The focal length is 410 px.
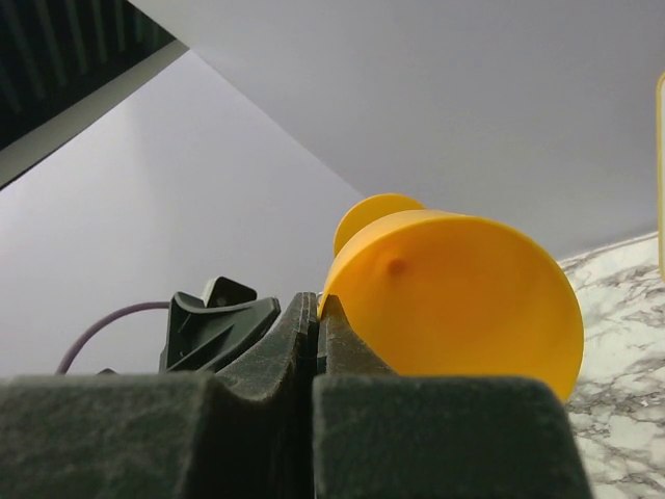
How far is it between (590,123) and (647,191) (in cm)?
15.1

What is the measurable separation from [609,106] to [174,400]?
0.701 m

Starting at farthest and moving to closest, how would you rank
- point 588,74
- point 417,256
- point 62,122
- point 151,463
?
point 62,122
point 588,74
point 417,256
point 151,463

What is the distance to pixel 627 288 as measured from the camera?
633 mm

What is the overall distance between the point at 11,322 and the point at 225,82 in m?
0.676

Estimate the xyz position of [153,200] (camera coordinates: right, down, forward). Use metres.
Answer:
(-0.378, -0.108, 0.839)

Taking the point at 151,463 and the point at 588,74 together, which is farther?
the point at 588,74

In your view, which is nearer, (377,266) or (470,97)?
(377,266)

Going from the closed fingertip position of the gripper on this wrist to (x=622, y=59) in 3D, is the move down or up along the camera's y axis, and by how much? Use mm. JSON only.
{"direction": "up", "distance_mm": 267}

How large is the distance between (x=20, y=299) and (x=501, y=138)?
882mm

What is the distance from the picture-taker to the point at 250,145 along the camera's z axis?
962 millimetres

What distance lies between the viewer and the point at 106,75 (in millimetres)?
2545

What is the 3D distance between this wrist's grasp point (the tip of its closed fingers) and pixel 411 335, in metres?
0.058

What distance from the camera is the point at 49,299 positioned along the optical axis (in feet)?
2.358

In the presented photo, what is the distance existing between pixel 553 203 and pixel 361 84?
0.421 meters

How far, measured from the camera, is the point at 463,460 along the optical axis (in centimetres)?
2.9

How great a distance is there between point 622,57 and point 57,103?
2.834 metres

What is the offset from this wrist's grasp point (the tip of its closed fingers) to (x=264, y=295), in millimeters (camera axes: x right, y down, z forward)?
(-146, 73, 720)

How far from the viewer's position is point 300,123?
958mm

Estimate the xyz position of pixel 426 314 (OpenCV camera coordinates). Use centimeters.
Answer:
(4.2, 2.9, 19.0)

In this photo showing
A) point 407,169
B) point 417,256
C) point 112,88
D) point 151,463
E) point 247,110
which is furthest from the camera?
point 112,88

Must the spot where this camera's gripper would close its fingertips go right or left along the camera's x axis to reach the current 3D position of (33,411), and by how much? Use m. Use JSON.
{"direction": "left", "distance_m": 0.018}

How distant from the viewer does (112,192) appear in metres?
0.812

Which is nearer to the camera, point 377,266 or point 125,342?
point 377,266

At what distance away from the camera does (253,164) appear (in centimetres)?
94.9

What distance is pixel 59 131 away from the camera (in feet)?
7.784

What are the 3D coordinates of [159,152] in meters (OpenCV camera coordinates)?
(-0.379, -0.216, 0.872)
